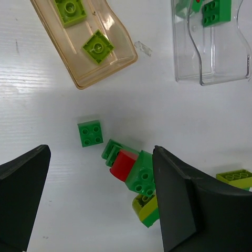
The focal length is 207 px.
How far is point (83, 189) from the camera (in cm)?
33.4
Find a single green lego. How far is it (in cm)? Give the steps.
Position in the image: (91, 134)
Edge pixels: (88, 121), (93, 144)
Size in pixels = √((93 − 88)² + (144 − 121)²) = 24 px
True size ≈ 3.5 cm
Depth = focal length × true size ÷ size in pixels = 207 × 3.5 ÷ 24 = 30.2 cm
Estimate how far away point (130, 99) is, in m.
0.317
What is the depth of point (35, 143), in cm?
30.0
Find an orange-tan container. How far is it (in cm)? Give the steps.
Position in the image: (95, 71)
Edge pixels: (54, 46), (114, 13)
Size in pixels = √((114 − 54)² + (46 − 13)²) = 68 px
True size ≈ 9.5 cm
Depth = focal length × true size ÷ size in pixels = 207 × 9.5 ÷ 68 = 28.9 cm
